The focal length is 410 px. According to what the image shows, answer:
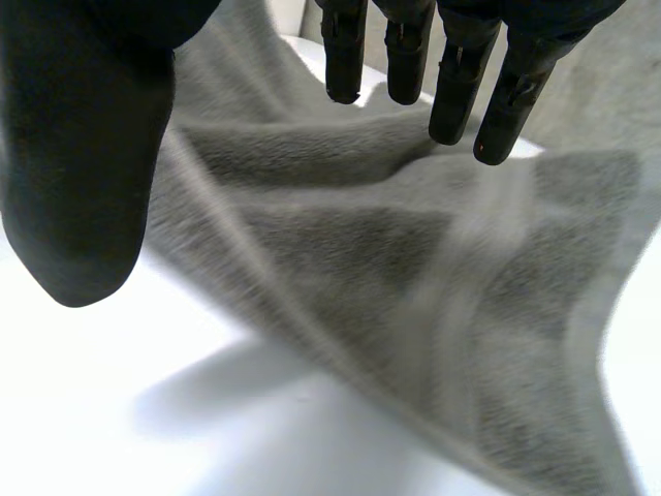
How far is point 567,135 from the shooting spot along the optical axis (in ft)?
2.01

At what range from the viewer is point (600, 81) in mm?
568

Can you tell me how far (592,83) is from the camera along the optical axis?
1.889ft

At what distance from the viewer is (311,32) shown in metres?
0.92

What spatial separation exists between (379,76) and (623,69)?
386mm

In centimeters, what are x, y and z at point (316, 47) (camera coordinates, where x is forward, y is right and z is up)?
(87.3, -2.2, 42.5)

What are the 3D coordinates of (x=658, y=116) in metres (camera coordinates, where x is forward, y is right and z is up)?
(0.534, 0.439, 0.170)

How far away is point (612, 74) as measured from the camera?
557 millimetres

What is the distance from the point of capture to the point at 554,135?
626mm

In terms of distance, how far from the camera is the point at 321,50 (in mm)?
865

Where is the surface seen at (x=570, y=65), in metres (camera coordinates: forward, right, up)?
(0.589, 0.356, 0.261)

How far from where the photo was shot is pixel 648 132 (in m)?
0.55

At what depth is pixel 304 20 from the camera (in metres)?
0.92
